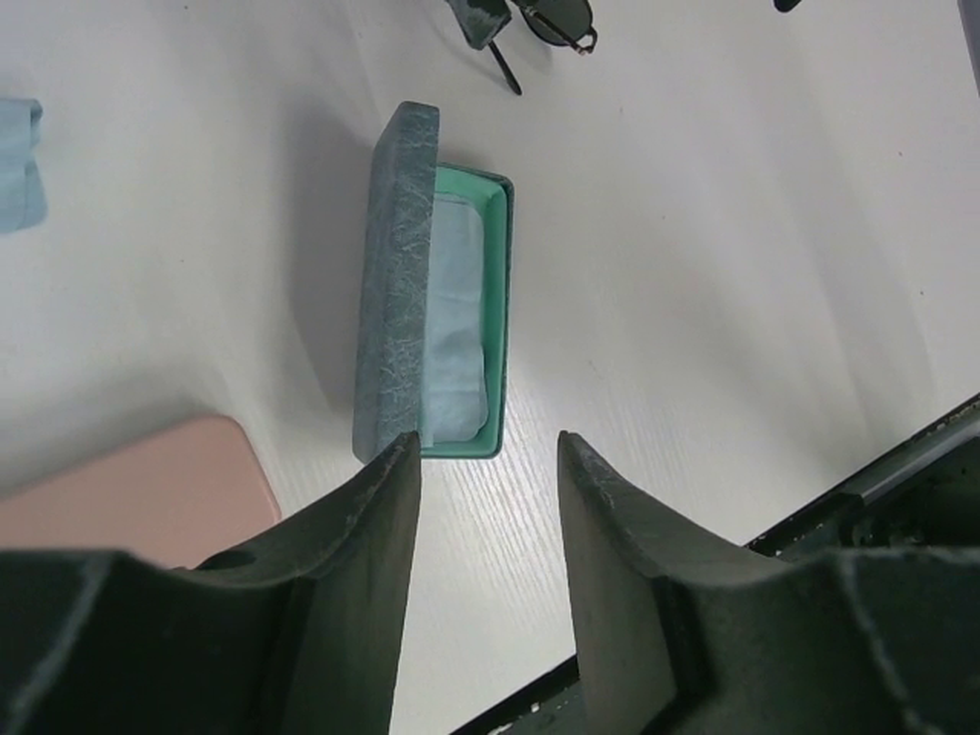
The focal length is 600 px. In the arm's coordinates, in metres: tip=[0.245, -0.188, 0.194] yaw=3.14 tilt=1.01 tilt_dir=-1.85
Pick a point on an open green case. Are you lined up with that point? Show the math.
Open green case: at (395, 291)
Where the gripper would land, going straight down: (356, 428)
Gap right in the picture ≈ 0.000 m
Gap up in the picture ≈ 0.057 m
Picture right, in the arm's axes = (cos(yaw), sin(yaw)) = (cos(3.14), sin(3.14)) = (-1.000, 0.002)
Picture up, in the arm's axes = (-sin(yaw), cos(yaw)) = (-0.002, -1.000)
Move = gap right × picture right + gap up × picture up = 0.000 × (-1.000, 0.002) + 0.057 × (-0.002, -1.000) = (0.000, -0.057) m
New position = tip + move = (0.245, -0.188) + (0.000, -0.057) = (0.245, -0.245) m
Distance to move = √(0.000² + (-0.057)²) = 0.057 m
Lined up (within 0.02 m)? 0.057 ≥ 0.02, so no
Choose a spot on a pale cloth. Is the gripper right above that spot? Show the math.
Pale cloth: at (455, 323)
Where the gripper would land, going straight down: (356, 428)
Gap right in the picture ≈ 0.055 m
Gap up in the picture ≈ 0.058 m
Picture right, in the arm's axes = (cos(yaw), sin(yaw)) = (cos(3.14), sin(3.14)) = (-1.000, 0.002)
Picture up, in the arm's axes = (-sin(yaw), cos(yaw)) = (-0.002, -1.000)
Move = gap right × picture right + gap up × picture up = 0.055 × (-1.000, 0.002) + 0.058 × (-0.002, -1.000) = (-0.055, -0.058) m
New position = tip + move = (0.245, -0.188) + (-0.055, -0.058) = (0.190, -0.246) m
Distance to move = √((-0.055)² + (-0.058)²) = 0.080 m
Lined up (within 0.02 m)? 0.080 ≥ 0.02, so no
